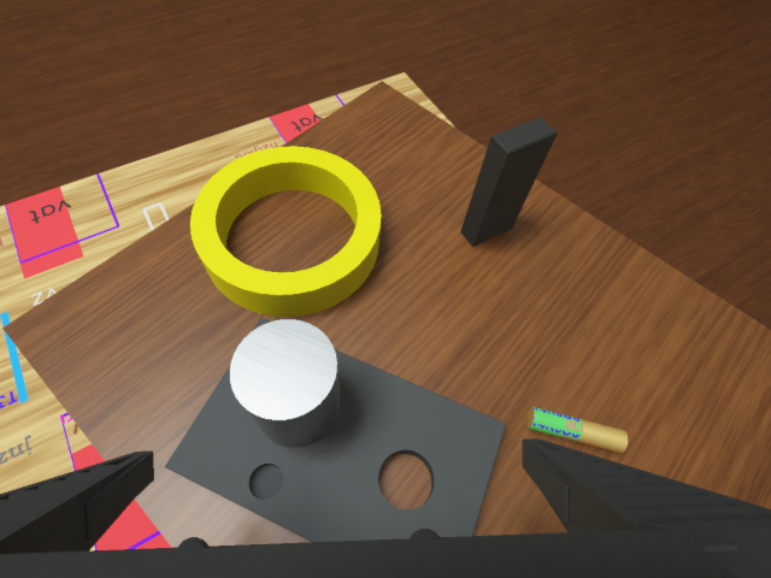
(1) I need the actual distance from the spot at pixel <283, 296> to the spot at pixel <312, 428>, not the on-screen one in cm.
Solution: around 7.0 centimeters
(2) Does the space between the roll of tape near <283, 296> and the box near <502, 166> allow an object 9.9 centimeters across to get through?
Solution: no
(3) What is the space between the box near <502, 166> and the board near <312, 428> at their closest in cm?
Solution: around 9.5 centimeters
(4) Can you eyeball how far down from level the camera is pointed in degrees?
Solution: around 60°
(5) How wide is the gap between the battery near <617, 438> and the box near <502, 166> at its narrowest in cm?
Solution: around 9.8 centimeters
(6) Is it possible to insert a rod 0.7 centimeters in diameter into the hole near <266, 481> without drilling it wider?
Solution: yes
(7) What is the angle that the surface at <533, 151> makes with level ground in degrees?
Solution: around 90°
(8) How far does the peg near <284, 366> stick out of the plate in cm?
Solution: around 4.8 centimeters
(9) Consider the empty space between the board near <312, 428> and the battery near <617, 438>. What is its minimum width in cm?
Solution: around 1.2 centimeters
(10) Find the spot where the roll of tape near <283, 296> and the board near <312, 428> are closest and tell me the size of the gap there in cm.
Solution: around 0.6 centimeters
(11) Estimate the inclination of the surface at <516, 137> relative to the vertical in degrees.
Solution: around 90°
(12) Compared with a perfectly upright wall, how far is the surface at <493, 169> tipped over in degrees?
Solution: around 0°
